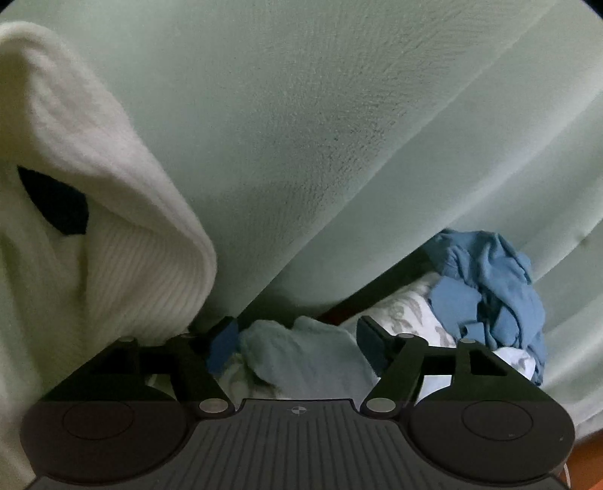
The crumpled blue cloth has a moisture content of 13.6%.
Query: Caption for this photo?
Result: Robot gripper near crumpled fabrics
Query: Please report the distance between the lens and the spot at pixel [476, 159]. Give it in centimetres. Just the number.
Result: 16.0
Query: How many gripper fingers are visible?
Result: Two
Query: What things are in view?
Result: A black gripper, a cream ribbed-knit fabric, a crumpled blue cloth, a grey cloth, a patterned white fabric and a large pale draped fabric.
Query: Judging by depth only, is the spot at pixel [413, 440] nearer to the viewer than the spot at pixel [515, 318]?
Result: Yes
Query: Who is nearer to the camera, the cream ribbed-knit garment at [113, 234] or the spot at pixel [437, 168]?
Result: cream ribbed-knit garment at [113, 234]
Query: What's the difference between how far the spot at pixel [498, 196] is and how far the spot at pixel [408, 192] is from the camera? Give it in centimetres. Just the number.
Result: 24.1
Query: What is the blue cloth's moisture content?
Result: 13.6%
